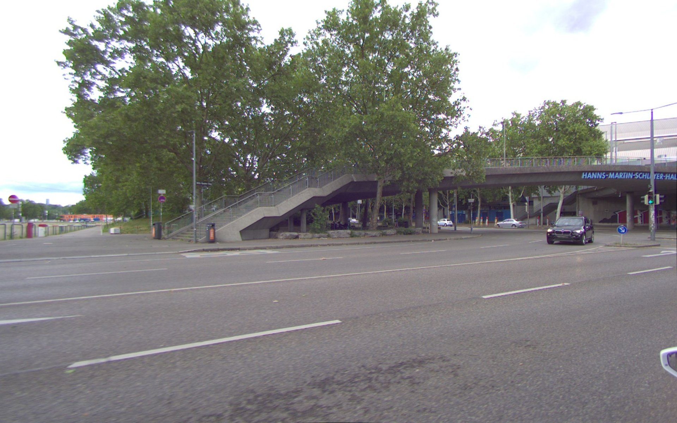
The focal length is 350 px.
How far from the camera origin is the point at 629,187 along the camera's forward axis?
4919 centimetres

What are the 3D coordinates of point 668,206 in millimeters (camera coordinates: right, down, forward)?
(49665, -1069, 52767)

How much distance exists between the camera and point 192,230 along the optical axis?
1890 cm

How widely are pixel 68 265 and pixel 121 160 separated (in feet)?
44.8

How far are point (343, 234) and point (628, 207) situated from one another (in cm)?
4815

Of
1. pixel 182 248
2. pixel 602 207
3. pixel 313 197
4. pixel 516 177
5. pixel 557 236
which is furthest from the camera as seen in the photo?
pixel 602 207

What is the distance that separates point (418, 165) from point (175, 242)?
15440 millimetres

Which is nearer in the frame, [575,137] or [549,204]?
[575,137]

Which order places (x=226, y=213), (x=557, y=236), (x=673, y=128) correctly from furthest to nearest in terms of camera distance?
(x=673, y=128) → (x=226, y=213) → (x=557, y=236)

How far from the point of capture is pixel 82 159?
84.0ft

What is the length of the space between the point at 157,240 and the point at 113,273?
10156 millimetres

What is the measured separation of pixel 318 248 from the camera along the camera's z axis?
1570 cm

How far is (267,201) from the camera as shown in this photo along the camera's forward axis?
25028 millimetres

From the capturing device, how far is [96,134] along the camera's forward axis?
18921 millimetres

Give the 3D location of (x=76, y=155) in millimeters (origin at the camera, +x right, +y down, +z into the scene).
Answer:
(-19600, -4141, 25683)

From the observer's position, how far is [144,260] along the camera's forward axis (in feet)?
36.2

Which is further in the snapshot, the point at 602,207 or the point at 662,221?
the point at 602,207

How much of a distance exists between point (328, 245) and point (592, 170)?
31.8m

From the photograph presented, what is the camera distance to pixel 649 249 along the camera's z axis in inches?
584

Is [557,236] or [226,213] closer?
[557,236]

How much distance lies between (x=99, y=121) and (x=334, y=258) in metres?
16.5

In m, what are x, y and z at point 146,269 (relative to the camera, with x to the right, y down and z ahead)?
(-5.09, 1.39, 9.09)

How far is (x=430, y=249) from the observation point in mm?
15450
